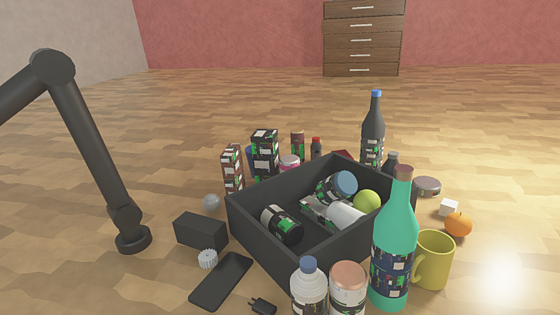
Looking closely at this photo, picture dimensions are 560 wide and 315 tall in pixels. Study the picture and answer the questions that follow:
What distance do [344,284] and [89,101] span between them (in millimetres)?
2519

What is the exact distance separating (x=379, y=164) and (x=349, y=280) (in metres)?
0.589

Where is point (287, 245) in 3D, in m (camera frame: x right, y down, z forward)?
(0.018, 0.218, 0.743)

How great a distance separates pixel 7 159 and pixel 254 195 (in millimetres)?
1342

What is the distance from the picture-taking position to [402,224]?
1.654 ft

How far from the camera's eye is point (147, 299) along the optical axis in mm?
650

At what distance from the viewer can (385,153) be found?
121.3 cm

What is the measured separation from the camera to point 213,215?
905 millimetres

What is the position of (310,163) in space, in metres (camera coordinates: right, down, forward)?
(0.095, 0.018, 0.918)

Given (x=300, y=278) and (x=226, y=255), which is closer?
(x=300, y=278)

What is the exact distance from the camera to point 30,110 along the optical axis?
218.9 cm

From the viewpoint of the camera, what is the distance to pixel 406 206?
0.504 meters

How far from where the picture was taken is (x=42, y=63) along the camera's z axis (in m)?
0.547

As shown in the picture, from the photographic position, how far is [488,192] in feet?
3.038

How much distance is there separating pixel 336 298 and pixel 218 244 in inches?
13.37

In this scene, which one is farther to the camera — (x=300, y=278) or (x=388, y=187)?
(x=388, y=187)

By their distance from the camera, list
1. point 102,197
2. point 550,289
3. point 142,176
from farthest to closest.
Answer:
point 142,176 → point 102,197 → point 550,289
